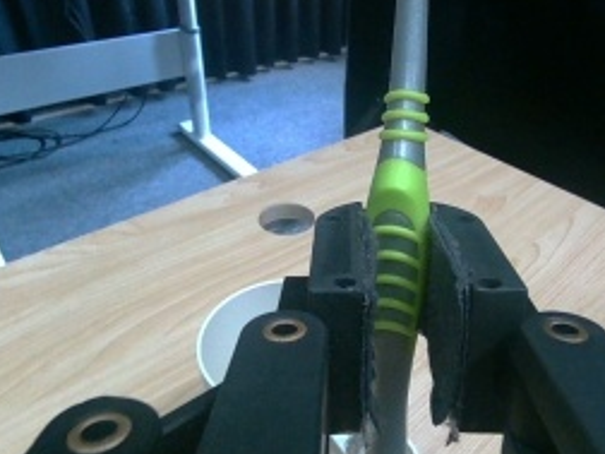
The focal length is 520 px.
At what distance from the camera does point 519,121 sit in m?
1.094

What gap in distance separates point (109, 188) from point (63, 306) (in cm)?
124.3

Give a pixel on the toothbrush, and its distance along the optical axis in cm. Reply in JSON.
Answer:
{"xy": [397, 270], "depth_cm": 9.7}

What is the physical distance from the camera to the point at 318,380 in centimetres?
6.3

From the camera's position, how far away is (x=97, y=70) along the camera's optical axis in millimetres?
1456

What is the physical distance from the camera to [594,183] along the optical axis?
1010 mm

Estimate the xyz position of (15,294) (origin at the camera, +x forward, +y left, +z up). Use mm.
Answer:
(387, 203, -48)

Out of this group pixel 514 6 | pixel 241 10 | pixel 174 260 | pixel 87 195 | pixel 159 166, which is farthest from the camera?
pixel 241 10

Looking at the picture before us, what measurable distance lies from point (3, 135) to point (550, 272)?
71.34 inches

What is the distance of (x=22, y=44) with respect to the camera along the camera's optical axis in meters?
1.666

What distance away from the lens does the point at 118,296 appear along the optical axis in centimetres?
38.5

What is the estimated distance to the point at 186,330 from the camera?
35.8 centimetres

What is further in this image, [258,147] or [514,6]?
[258,147]

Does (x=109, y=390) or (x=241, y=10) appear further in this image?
(x=241, y=10)

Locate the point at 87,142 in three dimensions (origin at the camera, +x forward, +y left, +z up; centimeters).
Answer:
(177.0, 69.8, 27.4)

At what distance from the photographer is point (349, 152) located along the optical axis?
0.566 m

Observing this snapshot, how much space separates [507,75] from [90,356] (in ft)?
3.356

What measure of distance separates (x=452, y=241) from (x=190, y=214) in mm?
397
